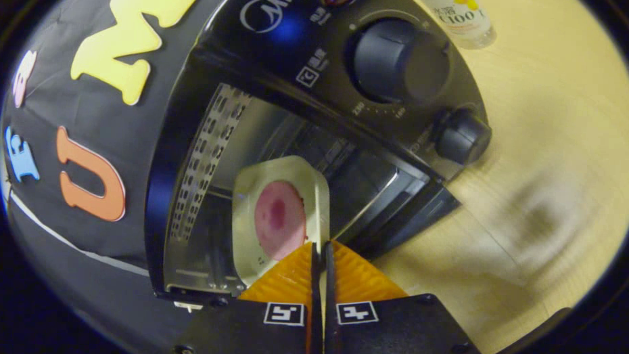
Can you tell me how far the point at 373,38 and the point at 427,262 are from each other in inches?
7.31

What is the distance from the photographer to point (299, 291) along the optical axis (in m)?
0.088

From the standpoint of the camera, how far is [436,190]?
0.480 ft

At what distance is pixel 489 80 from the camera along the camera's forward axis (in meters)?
0.138

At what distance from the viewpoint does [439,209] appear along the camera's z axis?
0.498 feet

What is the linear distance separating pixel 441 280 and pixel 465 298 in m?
0.031

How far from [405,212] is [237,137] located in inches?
9.22

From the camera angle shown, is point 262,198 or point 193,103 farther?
point 262,198

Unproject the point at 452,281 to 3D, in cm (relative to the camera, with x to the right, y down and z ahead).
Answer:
(10.9, 9.9, 12.9)

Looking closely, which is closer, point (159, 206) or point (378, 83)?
point (378, 83)

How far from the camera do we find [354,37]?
52mm

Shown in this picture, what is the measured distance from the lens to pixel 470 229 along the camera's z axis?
0.442 feet

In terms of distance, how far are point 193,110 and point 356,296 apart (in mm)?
105

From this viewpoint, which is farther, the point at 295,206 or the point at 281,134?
the point at 281,134

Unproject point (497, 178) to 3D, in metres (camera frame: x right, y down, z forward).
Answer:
(0.144, 0.005, 0.126)

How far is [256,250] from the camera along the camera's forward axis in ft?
0.667

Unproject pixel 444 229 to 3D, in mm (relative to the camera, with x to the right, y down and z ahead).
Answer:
(108, 52, 154)

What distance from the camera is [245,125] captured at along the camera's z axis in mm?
276

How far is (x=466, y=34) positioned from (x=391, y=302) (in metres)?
0.266

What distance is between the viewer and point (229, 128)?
0.515ft

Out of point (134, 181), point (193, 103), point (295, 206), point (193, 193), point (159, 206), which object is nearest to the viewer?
point (193, 103)

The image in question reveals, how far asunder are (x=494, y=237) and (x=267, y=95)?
0.588 ft

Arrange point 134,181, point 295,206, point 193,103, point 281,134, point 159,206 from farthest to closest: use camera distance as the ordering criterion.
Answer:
point 134,181, point 281,134, point 295,206, point 159,206, point 193,103
